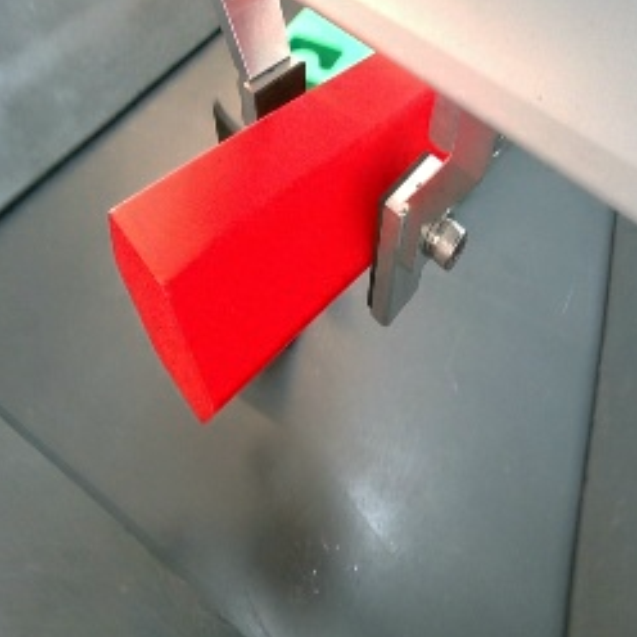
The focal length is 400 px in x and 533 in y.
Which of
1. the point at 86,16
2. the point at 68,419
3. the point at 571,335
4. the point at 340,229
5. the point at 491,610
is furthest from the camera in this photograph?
the point at 86,16

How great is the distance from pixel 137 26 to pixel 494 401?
48.4 cm

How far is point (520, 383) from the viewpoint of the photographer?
29.3 centimetres

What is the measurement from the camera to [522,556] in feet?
0.79

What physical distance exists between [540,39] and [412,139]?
0.255 feet

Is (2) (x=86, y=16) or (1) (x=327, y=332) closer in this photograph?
(1) (x=327, y=332)

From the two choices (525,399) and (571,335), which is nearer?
(525,399)

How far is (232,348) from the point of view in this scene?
10.7cm

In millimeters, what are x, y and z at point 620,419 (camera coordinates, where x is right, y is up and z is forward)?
(195, -49, 259)

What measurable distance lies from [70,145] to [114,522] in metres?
0.31

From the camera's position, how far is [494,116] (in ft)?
0.22

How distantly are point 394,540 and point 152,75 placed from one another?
1.492ft

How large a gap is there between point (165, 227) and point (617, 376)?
0.31 m

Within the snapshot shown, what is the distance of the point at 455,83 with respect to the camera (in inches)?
2.69

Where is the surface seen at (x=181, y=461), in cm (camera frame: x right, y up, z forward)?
(-9.1, -7.1, 26.4)

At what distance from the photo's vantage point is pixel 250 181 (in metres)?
0.10

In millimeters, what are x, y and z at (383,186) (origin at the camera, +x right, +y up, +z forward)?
(21, 33, 131)

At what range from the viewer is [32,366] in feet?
0.97

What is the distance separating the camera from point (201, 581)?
0.758 feet

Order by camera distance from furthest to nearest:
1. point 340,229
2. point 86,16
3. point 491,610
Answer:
1. point 86,16
2. point 491,610
3. point 340,229

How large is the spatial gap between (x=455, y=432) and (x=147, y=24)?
0.48 m

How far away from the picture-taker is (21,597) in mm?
181

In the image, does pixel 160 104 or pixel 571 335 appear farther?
pixel 160 104
